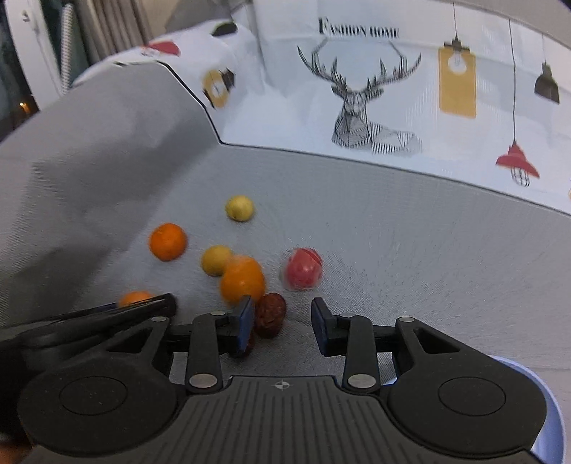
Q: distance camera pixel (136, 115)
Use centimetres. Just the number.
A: 23.5
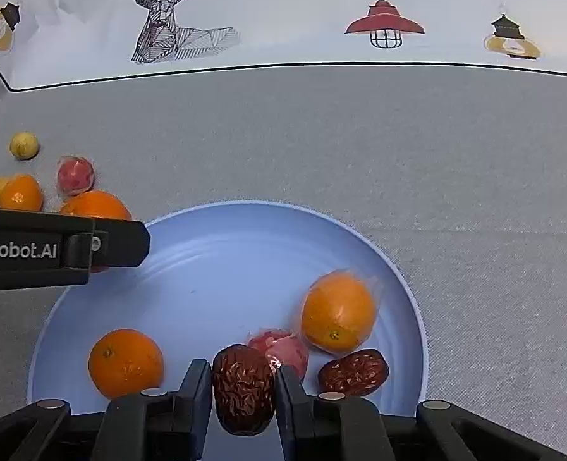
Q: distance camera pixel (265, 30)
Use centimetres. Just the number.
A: 47.9
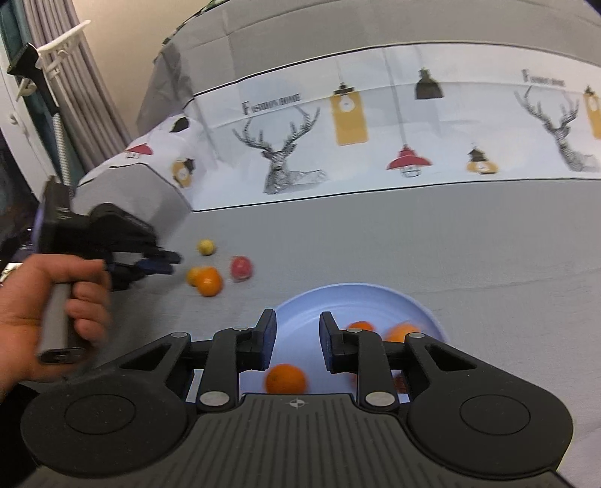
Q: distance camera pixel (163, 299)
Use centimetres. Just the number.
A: 38.8
